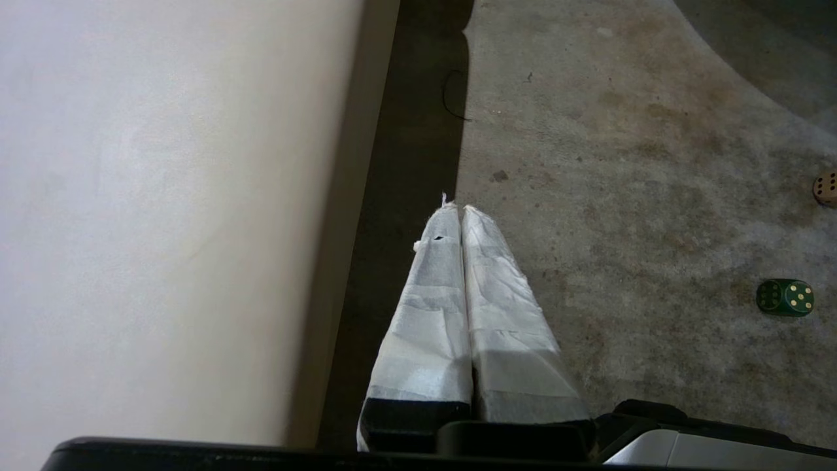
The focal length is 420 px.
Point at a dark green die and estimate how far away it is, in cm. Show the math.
Pixel: (783, 295)
Endpoints: (783, 315), (786, 279)
Apparent size = √((786 - 783)² + (315 - 279)²) = 36 px
Real size ≈ 5.4 cm
Distance from the camera = focal length × real size / apparent size = 420 × 5.4 / 36 = 63.0 cm
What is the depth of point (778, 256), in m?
0.692
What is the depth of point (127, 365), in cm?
19.7
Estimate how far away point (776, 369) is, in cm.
65.4
